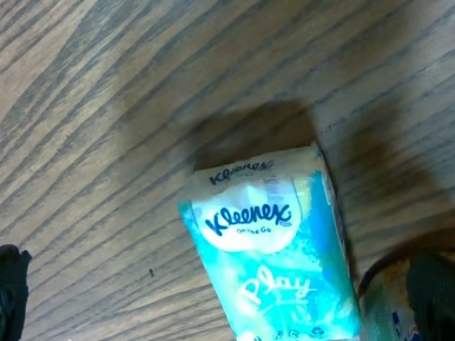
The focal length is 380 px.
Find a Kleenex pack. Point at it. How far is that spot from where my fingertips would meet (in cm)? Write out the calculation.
Where the fingertips would meet: pixel (225, 267), depth ≈ 9.5 cm
Kleenex pack: pixel (257, 209), depth ≈ 12.8 cm
Ahead = object depth - fingertip depth = 12.8 - 9.5 = 3.3 cm
Right of the fingertips ≈ 1.1 cm
Down from the fingertips ≈ -0.7 cm
Distance = √(ahead² + right² + down²) = √(3.3² + 1.1² + (-0.7)²) = 3.5 cm
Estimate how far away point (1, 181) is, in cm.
17.6
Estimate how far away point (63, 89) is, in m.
0.15
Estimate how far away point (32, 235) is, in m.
0.19
